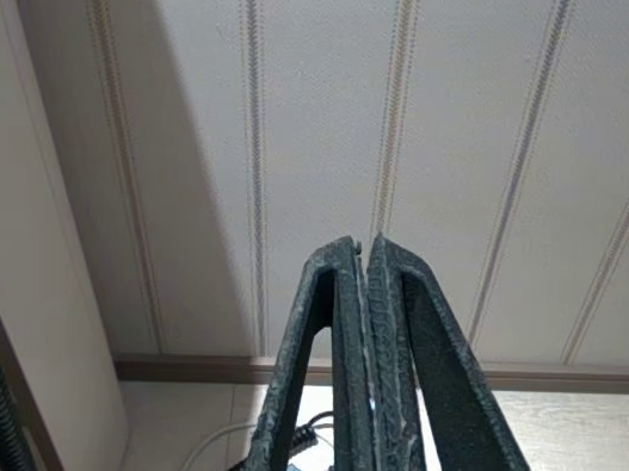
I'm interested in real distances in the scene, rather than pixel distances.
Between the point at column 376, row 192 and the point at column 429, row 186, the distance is 5.1 centimetres.
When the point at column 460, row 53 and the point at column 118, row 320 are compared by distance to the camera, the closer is the point at column 460, row 53.
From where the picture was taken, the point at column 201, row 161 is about 75.0 centimetres away.
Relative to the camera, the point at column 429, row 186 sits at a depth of 74.1 centimetres.
